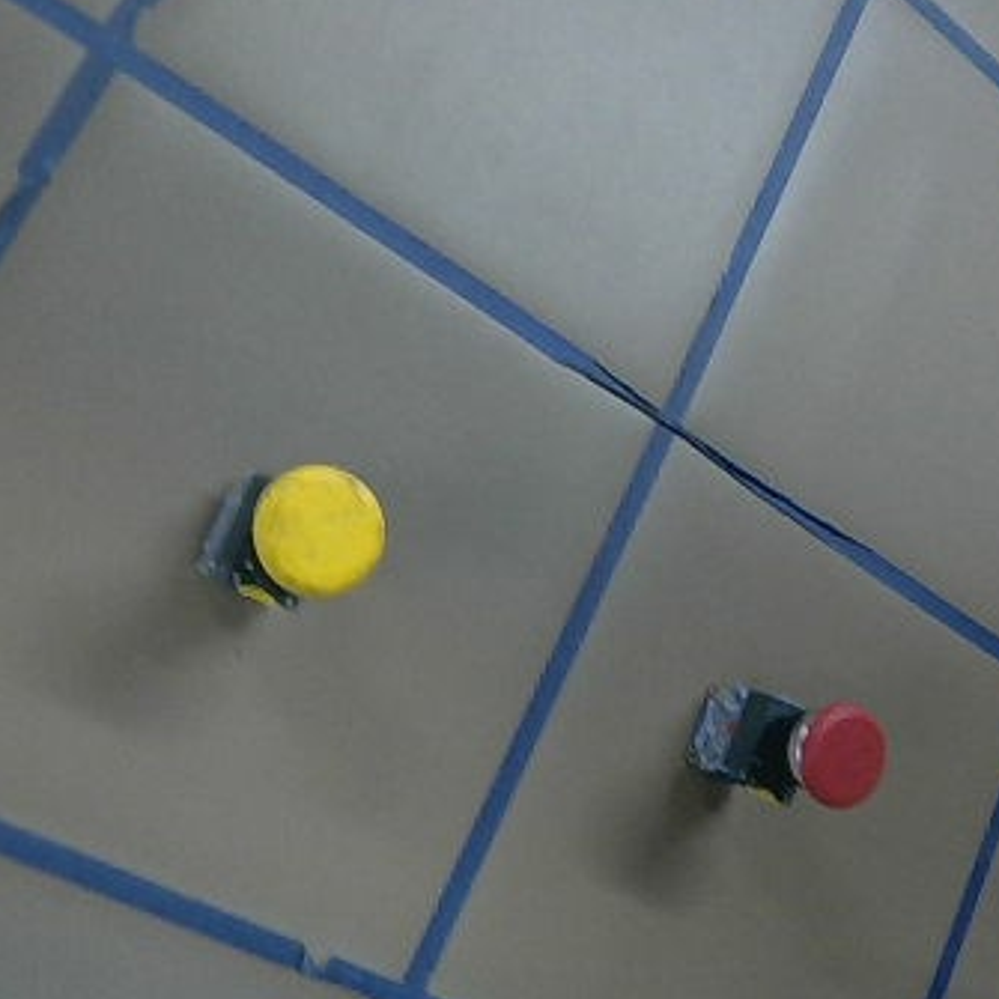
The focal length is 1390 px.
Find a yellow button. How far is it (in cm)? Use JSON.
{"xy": [320, 535], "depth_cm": 39.8}
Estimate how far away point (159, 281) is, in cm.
45.2
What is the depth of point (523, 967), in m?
0.516
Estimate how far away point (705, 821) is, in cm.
55.7
